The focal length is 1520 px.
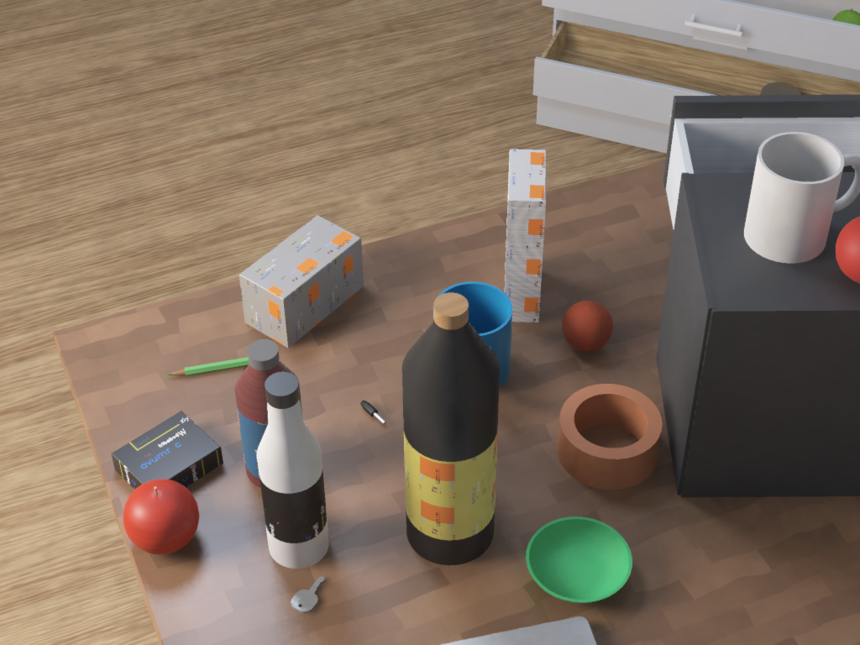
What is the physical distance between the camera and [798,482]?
5.044ft

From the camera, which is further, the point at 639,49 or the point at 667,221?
the point at 639,49

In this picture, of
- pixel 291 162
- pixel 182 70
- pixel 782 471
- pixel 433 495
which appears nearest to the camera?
pixel 433 495

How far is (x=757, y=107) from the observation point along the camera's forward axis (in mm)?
1624

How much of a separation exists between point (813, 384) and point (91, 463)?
5.146 feet

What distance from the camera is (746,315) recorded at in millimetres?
1375

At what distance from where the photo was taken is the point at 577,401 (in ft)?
5.20

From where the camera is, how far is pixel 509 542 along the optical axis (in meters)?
1.51

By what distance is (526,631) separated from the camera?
1.42 m

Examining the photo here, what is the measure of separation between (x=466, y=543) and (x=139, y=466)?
34.8 cm

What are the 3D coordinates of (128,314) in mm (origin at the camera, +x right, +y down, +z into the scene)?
(-349, -9, 1755)

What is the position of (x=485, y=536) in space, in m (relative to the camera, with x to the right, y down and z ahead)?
(0.054, 0.209, 1.487)

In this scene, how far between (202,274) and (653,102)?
1.00 m

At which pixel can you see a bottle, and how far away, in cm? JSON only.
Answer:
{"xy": [450, 437], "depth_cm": 136.2}

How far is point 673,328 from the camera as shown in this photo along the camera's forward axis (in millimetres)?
1576

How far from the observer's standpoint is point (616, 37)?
3320 mm

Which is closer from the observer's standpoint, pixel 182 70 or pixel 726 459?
pixel 726 459

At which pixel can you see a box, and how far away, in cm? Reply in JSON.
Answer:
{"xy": [525, 233], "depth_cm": 164.7}

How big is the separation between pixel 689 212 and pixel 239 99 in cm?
212.9
